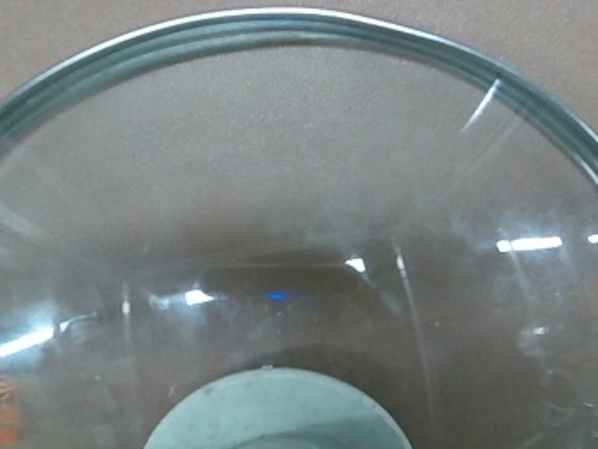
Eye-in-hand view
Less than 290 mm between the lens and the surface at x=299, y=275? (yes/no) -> yes
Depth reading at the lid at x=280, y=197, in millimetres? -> 178 mm
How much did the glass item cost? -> I can't tell its price from the photo.
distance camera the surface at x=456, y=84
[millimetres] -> 176 mm
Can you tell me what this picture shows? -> It shows a close view of a round, clear glass lid with a shiny rim and a pale grey-green round piece at the bottom of the frame, against a brownish surface.
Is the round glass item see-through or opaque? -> It is see-through, with the brown surface visible behind it.
